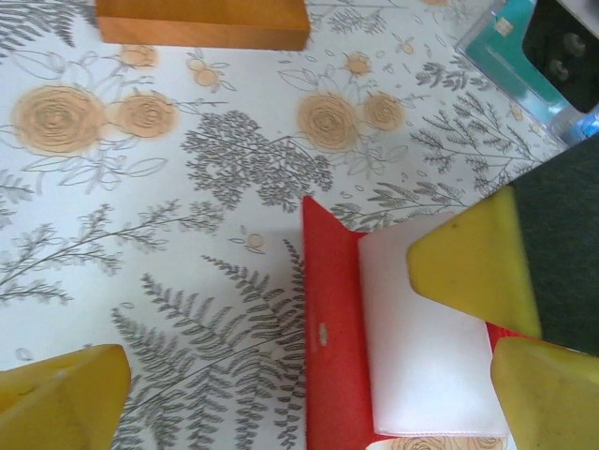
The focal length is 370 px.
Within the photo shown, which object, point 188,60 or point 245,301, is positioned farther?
point 188,60

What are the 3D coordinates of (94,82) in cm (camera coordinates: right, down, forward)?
(-11.2, -7.7, 19.4)

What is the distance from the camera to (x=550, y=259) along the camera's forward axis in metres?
0.078

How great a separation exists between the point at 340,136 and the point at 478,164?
0.342 ft

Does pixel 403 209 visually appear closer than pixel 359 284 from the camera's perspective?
No

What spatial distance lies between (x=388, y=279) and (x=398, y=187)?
71 millimetres

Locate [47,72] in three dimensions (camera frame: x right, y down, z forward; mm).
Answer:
(-134, -80, 189)

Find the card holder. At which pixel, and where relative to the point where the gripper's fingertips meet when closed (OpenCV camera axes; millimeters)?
(329, 320), offset (9, 4, 53)

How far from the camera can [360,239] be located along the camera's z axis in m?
0.203

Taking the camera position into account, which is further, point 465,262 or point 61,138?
point 61,138

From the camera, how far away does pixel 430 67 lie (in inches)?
10.62

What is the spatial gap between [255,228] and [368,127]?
0.103 metres

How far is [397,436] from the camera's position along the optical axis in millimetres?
179

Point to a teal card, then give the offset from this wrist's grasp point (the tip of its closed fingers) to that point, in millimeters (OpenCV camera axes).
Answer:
(501, 43), offset (147, -171, 177)

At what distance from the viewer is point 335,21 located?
25.7cm

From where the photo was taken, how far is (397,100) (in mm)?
251

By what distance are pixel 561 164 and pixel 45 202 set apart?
0.656 ft

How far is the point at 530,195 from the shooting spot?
8.1cm

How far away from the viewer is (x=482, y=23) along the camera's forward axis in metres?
0.271
